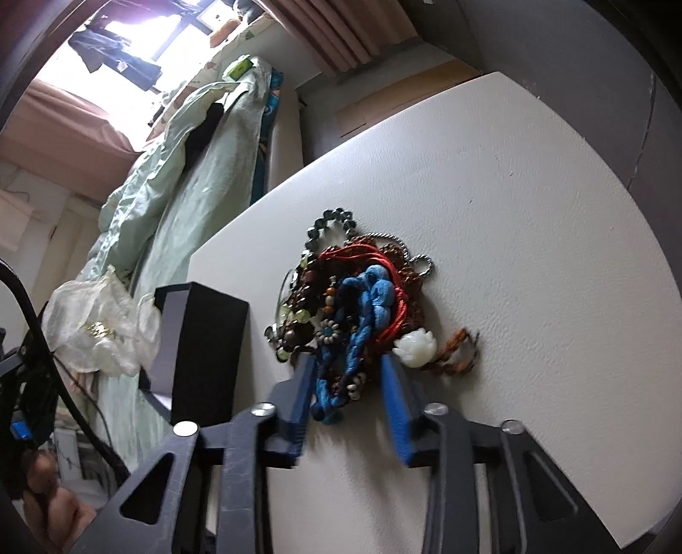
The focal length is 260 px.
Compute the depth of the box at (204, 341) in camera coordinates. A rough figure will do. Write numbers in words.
Eighteen centimetres
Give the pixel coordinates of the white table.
(532, 255)
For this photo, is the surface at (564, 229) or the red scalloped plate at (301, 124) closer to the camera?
Not found
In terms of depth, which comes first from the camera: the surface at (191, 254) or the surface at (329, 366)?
The surface at (329, 366)
